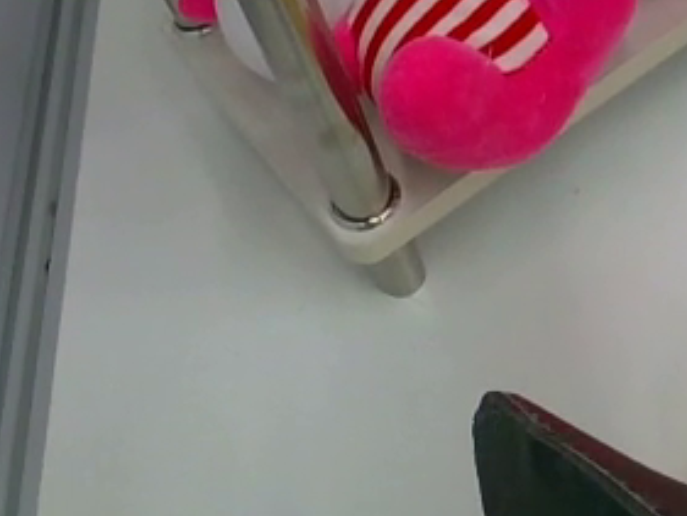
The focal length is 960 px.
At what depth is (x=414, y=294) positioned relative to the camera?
44.9cm

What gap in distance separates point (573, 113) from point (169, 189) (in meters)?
0.221

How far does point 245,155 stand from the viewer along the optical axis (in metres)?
0.523

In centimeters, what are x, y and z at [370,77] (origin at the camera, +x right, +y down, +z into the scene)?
(0.9, -6.8, 36.7)

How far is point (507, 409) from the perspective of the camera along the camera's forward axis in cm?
13.9

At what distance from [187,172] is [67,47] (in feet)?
0.616

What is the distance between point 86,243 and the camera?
52.2cm

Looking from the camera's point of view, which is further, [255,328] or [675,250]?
[255,328]

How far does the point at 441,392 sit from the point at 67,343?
0.200 m

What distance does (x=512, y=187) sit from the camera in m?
0.466

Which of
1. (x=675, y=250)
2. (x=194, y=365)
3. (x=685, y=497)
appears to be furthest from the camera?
(x=194, y=365)

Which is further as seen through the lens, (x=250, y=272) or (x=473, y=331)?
(x=250, y=272)

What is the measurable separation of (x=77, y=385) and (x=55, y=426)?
0.078ft

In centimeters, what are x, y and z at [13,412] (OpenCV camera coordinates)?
(-18.0, 8.4, 50.0)

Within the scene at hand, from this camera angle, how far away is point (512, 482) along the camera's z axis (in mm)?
135

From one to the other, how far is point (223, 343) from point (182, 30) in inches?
6.24

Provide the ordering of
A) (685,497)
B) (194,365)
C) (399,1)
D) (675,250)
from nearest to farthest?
(685,497) → (399,1) → (675,250) → (194,365)

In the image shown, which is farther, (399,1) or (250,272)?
(250,272)

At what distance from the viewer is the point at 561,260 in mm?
439

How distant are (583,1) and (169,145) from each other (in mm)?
263

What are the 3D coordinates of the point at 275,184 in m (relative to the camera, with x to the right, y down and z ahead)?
(-0.037, -0.038, 0.507)

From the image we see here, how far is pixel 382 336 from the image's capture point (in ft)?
1.453

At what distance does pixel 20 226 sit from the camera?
577 mm
